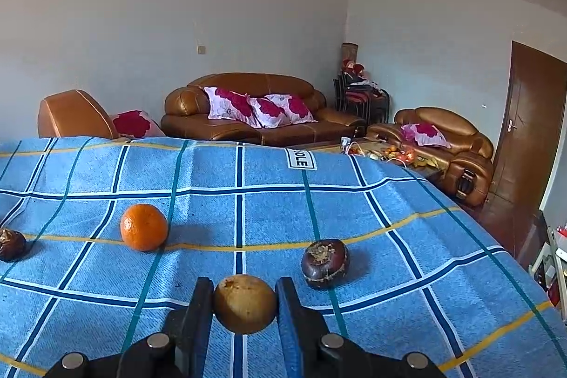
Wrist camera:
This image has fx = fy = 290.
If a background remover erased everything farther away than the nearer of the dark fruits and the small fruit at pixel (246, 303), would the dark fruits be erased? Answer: Yes
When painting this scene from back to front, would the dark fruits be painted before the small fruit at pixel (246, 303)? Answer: Yes
